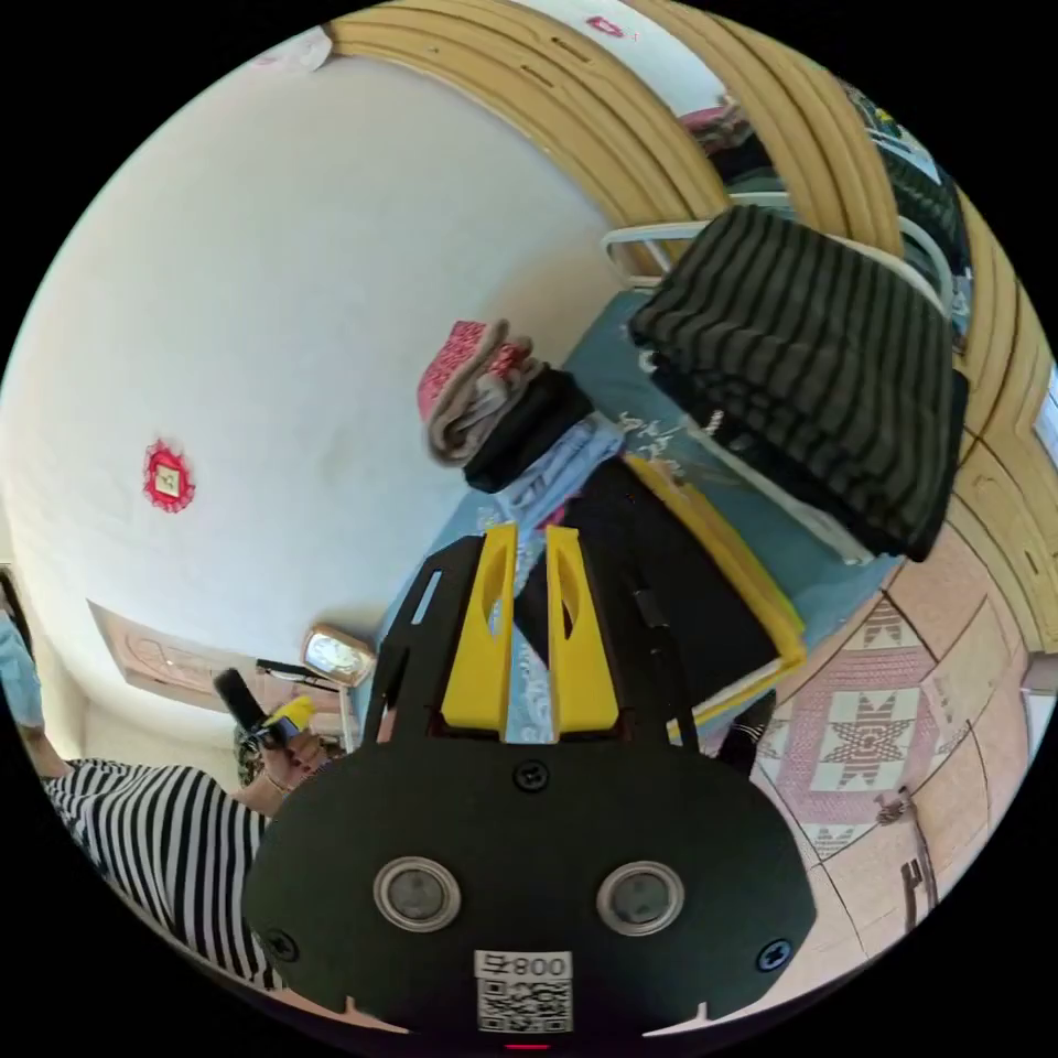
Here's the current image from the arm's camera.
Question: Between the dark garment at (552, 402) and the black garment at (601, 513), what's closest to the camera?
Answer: The black garment.

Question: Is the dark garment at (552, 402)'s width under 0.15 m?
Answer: Yes.

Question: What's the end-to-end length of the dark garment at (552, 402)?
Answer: 25.2 cm.

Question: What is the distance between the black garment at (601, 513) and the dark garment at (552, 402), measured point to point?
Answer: 20.8 cm.

